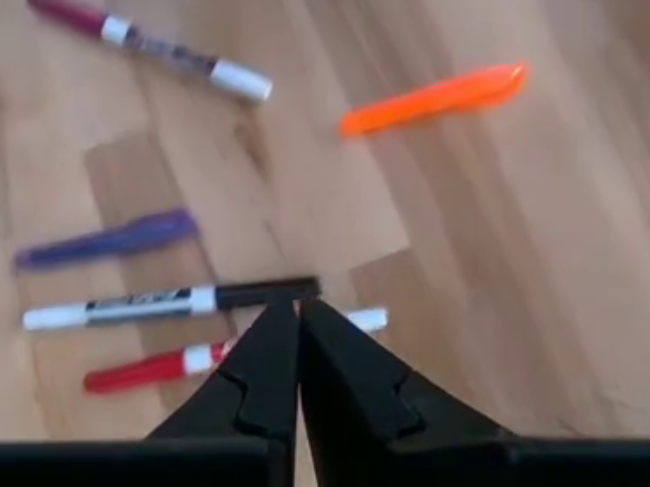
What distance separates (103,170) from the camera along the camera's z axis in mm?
262

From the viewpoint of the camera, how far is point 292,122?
0.889 ft

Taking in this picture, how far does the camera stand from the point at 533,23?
28.5cm

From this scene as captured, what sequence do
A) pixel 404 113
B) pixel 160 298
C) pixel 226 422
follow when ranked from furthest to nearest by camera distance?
pixel 404 113, pixel 160 298, pixel 226 422

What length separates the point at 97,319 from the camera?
0.801 ft

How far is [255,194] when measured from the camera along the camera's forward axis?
0.867 ft

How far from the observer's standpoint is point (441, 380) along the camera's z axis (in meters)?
0.255

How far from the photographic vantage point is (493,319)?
0.260m

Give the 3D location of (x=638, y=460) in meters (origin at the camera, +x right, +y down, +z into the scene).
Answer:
(0.019, 0.014, 0.039)

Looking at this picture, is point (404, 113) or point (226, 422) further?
point (404, 113)

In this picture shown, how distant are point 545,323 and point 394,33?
152mm

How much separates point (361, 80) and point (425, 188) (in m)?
0.061

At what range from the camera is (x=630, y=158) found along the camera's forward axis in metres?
0.276

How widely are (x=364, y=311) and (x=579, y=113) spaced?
13.7 cm

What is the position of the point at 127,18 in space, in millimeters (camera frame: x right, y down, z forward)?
(-102, -116, 276)

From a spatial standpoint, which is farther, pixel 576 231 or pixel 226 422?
pixel 576 231

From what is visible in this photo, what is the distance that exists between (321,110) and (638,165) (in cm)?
14.6

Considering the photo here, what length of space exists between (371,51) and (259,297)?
132mm

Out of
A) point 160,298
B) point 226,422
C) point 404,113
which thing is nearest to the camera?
point 226,422

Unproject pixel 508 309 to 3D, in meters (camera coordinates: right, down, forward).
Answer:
(0.079, 0.029, 0.262)

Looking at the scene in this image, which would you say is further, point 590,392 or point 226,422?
point 590,392

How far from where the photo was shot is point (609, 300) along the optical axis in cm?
26.5

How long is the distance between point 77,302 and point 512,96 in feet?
0.744
